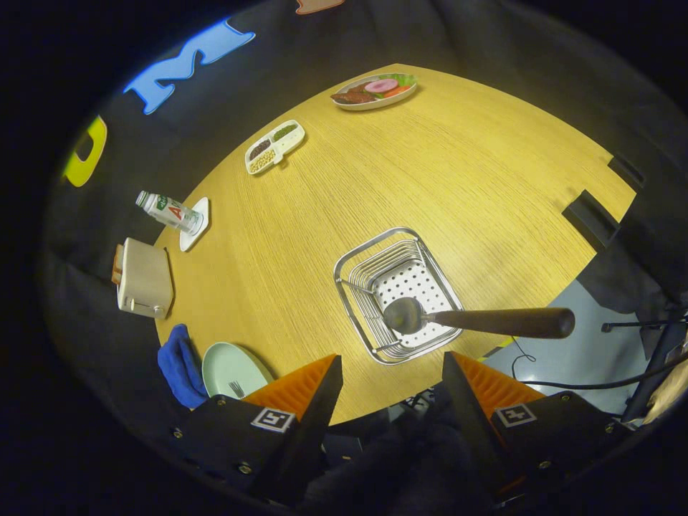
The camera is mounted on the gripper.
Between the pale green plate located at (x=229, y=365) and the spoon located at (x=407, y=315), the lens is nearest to the spoon.
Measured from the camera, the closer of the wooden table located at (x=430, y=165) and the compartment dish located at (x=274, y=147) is the wooden table.
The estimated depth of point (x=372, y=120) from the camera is 39.6 cm.
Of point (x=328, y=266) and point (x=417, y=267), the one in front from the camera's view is point (x=417, y=267).
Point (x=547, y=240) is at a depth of 19.5 cm.
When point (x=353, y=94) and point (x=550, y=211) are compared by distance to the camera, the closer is point (x=550, y=211).
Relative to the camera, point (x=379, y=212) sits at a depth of 30.8 cm.
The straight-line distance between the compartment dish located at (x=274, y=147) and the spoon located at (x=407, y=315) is 51.4 cm.
